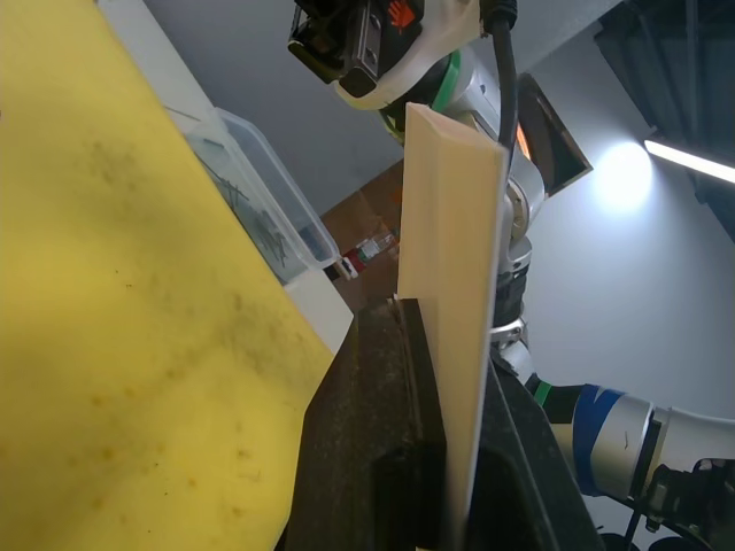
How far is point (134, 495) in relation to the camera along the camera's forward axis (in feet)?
0.620

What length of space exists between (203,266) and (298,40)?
0.638 ft

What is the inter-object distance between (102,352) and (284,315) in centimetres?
21.8

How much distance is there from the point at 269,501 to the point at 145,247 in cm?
17.6

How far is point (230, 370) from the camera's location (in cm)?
30.0

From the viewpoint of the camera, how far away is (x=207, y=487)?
226mm

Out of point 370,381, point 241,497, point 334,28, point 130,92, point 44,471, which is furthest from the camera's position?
point 130,92

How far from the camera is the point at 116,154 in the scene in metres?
0.329

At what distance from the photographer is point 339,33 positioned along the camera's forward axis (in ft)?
0.657

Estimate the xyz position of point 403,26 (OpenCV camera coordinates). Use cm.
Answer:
(1.5, -10.9, 19.4)

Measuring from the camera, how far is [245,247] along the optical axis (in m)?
0.441

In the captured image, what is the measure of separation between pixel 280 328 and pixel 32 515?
0.843 ft

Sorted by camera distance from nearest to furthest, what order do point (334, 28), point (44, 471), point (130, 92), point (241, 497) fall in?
point (44, 471) → point (334, 28) → point (241, 497) → point (130, 92)

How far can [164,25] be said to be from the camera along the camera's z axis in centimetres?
73.1

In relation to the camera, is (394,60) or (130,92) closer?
(394,60)

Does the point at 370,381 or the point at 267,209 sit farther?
the point at 267,209

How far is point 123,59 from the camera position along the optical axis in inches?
17.32

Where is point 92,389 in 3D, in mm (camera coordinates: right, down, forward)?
(-122, 49, 200)

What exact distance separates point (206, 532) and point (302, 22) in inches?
9.36

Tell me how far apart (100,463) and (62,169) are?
7.06 inches

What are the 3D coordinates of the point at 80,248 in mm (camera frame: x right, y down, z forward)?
(-155, -17, 243)

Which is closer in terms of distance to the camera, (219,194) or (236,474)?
(236,474)

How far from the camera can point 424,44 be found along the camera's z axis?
0.641 feet
